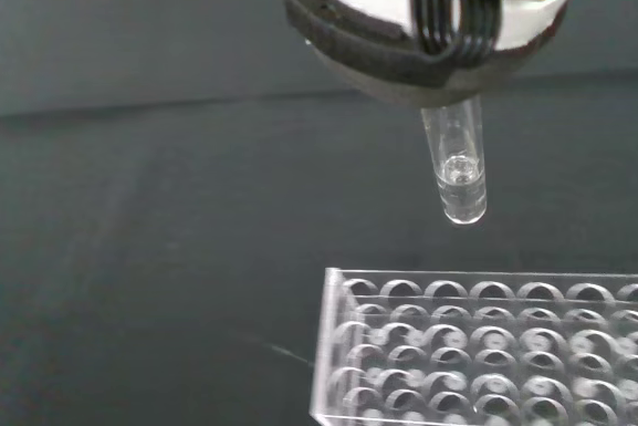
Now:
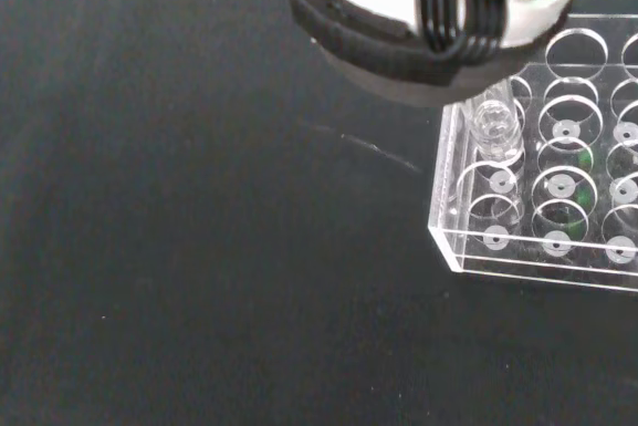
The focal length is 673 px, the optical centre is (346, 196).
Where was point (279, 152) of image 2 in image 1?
[218, 358]
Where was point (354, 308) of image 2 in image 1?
out of view
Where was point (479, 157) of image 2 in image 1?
[358, 359]
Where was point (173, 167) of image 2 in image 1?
[137, 372]
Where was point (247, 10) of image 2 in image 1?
[197, 252]
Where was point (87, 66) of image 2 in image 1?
[75, 295]
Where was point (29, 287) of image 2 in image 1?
out of view
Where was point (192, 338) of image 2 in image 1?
out of view
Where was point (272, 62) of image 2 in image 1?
[215, 290]
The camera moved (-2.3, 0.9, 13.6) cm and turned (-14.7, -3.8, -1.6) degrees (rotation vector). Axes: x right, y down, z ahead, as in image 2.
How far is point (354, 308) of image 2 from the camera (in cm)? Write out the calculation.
Match in image 1: out of view, so can't triangulate
Estimated depth ≈ 29.4 cm
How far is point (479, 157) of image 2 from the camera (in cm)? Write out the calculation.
Match in image 1: (358, 359)
Lens distortion: small
Corrected for the turn = (358, 359) rotated by (14.7, 3.8, 1.6) degrees = (400, 184)
Shift in x = 400 − 479 = -79 px
Pixels from centre = 400 − 346 = 54 px
Depth = (focal length × move right − pixels from centre × move ahead) ÷ shift = (673 × (-2.3) − 54 × 13.6) ÷ (-79) = (-1547.9 − 734.4) ÷ (-79) = -2282.3 ÷ (-79) = 28.9 cm
